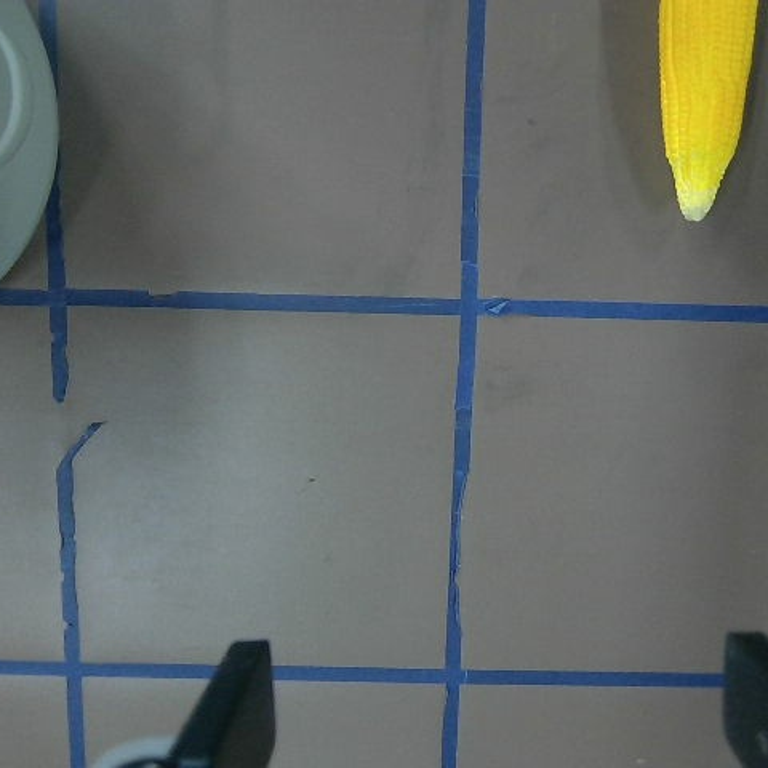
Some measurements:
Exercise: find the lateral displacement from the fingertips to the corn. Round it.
13 centimeters to the right
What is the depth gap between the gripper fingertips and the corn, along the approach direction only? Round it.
25 centimeters
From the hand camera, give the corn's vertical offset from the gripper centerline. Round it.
20 centimeters up
